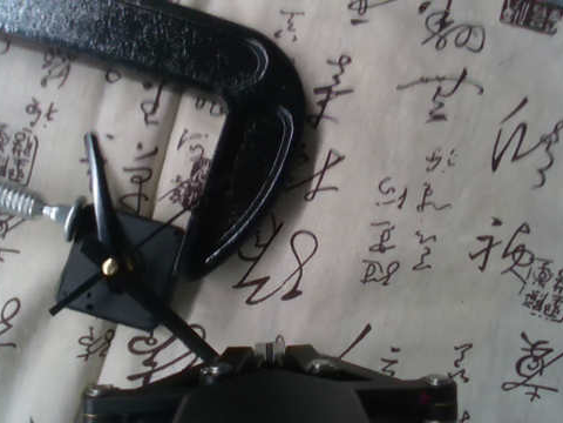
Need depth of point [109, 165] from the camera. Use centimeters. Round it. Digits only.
28
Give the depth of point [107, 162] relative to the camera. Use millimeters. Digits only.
282
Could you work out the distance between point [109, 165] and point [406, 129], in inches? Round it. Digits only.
6
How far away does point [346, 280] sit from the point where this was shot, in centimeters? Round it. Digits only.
28
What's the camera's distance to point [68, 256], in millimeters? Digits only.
265
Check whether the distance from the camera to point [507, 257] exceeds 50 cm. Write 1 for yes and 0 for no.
0
